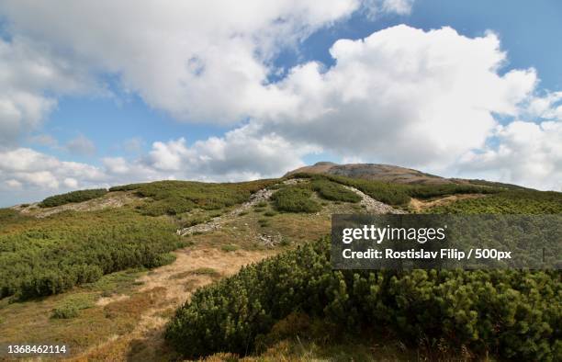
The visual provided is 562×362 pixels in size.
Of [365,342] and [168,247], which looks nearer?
[365,342]

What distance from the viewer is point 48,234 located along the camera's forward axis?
2206 cm

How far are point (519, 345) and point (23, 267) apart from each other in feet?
63.4

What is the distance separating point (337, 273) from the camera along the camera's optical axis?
6.80 m

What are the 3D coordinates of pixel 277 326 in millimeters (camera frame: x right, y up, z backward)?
(-73, -3314, -7207)

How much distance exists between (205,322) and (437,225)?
6018mm

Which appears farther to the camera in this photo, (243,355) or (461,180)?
(461,180)

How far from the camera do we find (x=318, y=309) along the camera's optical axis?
7.16 metres

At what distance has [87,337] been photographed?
31.8 ft

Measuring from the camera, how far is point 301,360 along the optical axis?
5.75m

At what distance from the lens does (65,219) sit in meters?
27.5

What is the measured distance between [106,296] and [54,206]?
2845 centimetres

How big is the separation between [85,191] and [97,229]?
61.2ft

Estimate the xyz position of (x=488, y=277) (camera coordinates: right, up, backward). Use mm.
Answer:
(3750, -1747, -5707)

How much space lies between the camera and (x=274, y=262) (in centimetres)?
954

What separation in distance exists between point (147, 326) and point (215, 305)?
3670 mm

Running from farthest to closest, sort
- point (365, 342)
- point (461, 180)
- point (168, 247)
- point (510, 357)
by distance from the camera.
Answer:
point (461, 180) → point (168, 247) → point (365, 342) → point (510, 357)

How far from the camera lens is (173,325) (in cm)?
869

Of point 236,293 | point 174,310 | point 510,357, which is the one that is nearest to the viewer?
point 510,357

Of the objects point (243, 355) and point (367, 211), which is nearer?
point (243, 355)

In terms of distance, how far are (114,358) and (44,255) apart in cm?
1192

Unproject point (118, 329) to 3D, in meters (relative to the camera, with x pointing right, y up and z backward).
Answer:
(-5.32, -4.84, -10.33)

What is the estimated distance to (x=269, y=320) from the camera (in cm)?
726
